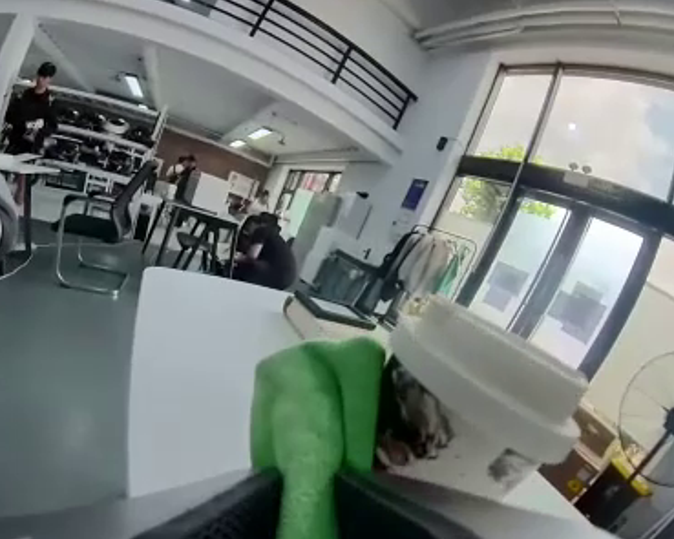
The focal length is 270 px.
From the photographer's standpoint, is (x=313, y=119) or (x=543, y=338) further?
(x=313, y=119)

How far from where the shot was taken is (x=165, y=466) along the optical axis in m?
0.15

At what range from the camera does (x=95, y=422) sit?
75.4 centimetres

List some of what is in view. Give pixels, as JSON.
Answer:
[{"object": "cloth", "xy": [311, 490]}, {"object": "cup", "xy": [490, 388]}]

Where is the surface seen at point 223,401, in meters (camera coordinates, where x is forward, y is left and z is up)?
(0.248, 0.118, -0.134)

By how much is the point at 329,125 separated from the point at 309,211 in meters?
1.76

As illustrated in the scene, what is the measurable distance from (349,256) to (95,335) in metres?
3.46

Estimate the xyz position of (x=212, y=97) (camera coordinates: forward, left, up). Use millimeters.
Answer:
(4595, 2174, 3270)

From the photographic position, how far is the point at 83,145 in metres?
2.67

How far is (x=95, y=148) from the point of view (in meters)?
2.77

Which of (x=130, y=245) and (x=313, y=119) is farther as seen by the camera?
(x=313, y=119)

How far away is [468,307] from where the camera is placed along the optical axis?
3.30 metres

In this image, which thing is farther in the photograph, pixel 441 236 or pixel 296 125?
pixel 296 125

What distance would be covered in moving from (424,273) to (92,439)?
3387 mm

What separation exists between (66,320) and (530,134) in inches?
199.56

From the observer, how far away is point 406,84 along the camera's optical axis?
14.917 feet

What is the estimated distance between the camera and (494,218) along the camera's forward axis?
11.147 ft

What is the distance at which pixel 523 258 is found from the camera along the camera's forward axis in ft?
9.75
